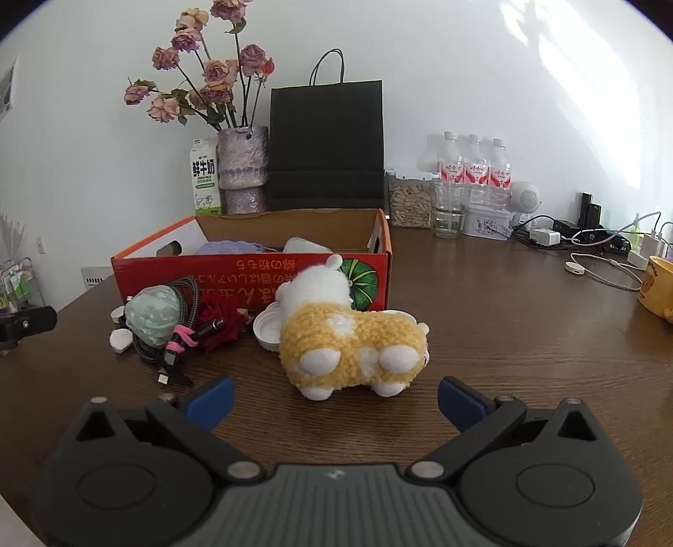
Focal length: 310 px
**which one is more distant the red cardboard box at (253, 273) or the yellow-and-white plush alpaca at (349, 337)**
the red cardboard box

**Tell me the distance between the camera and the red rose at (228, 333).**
around 0.273m

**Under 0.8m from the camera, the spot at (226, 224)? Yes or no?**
yes

